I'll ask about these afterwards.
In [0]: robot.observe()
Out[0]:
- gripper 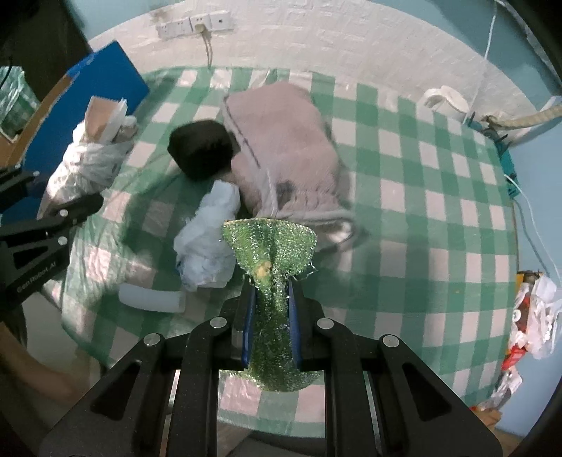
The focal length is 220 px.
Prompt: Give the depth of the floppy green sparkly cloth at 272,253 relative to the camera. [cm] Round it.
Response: about 11 centimeters

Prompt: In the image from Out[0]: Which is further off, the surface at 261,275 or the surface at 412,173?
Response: the surface at 412,173

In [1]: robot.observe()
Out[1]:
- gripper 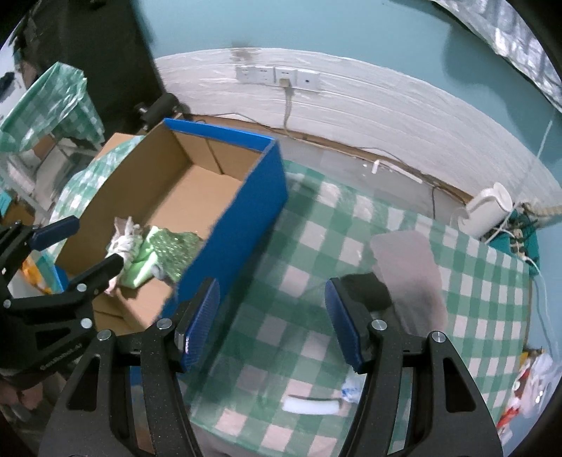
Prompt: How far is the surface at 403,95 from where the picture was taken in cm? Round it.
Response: about 51 centimeters

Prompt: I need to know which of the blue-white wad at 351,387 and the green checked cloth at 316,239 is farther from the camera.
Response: the green checked cloth

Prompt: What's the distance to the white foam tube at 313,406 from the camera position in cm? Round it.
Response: about 19 centimeters

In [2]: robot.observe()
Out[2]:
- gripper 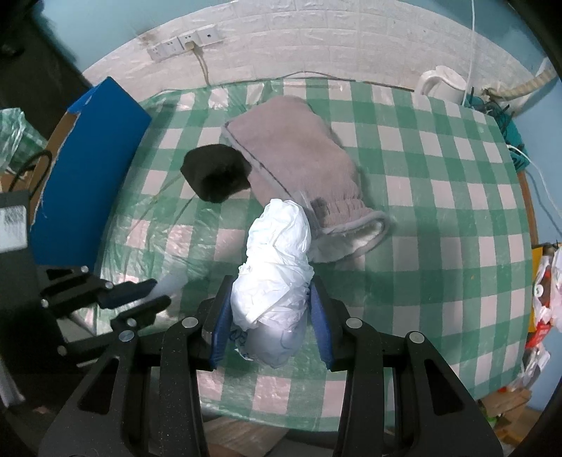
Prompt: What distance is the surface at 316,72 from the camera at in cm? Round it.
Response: about 66 centimeters

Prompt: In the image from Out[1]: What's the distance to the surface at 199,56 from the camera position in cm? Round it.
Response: about 67 centimeters

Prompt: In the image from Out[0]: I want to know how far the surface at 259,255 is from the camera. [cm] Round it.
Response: about 11 centimeters

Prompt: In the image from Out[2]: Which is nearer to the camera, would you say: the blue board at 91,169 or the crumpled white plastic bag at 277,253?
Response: the crumpled white plastic bag

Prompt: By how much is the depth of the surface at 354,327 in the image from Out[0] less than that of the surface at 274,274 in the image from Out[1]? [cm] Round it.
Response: 10 centimeters

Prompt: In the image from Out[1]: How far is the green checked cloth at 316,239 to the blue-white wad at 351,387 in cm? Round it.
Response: about 20 centimeters

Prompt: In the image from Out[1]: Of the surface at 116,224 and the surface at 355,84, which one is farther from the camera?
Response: the surface at 355,84

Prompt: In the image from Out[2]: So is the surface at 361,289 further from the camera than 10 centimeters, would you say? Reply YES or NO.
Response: YES

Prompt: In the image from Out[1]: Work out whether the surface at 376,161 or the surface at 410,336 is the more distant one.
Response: the surface at 376,161

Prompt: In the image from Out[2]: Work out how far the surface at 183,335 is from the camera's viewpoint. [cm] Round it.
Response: about 7 centimeters

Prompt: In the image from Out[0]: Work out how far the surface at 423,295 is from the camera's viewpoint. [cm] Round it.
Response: about 17 centimeters

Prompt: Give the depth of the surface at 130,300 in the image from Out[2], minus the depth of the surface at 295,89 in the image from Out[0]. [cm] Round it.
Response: -7 centimeters

